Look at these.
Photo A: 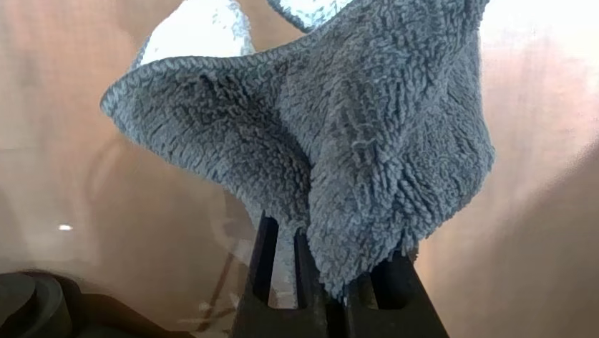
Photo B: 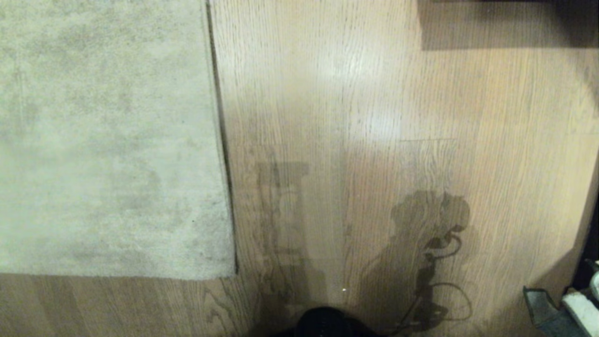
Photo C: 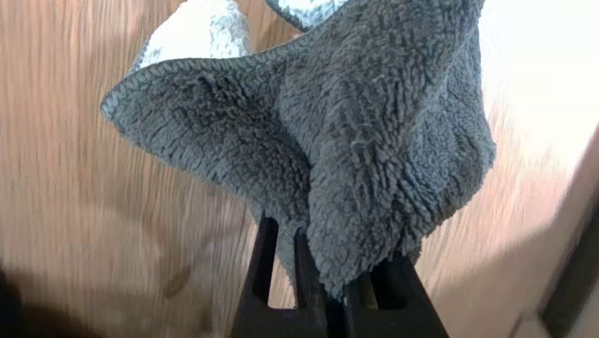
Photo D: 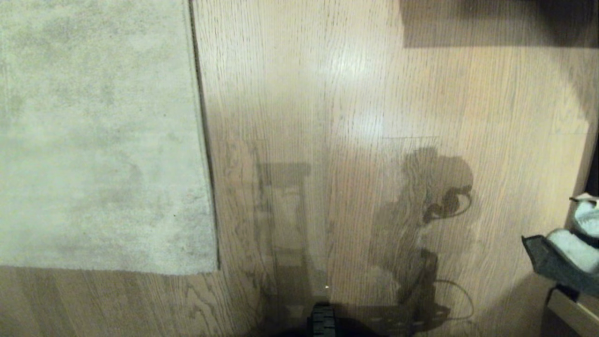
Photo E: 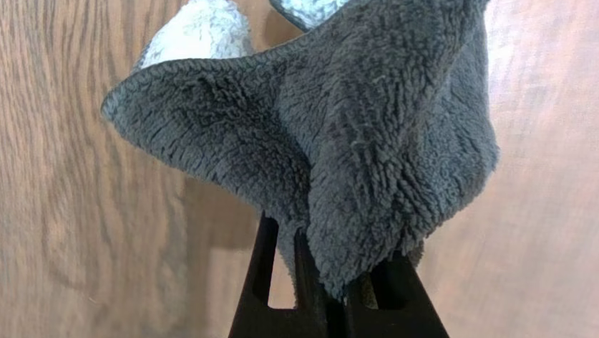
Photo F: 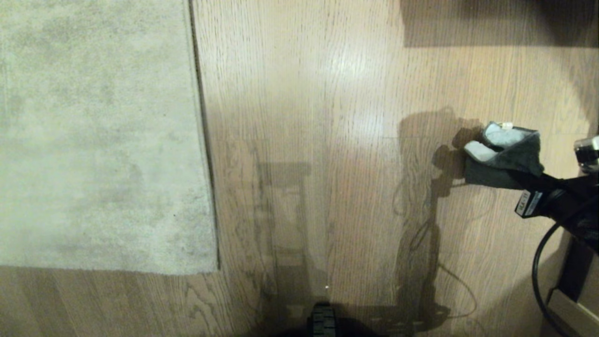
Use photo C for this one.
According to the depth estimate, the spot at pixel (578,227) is 51 cm from the camera.
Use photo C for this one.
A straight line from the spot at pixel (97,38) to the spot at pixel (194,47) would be 32 cm long.
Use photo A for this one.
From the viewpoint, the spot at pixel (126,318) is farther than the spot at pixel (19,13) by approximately 13 cm.
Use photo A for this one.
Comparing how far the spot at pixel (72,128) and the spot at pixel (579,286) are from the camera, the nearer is the spot at pixel (72,128).
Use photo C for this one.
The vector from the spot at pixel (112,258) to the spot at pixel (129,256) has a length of 2 cm.
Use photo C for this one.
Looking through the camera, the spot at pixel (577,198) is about 49 cm away.
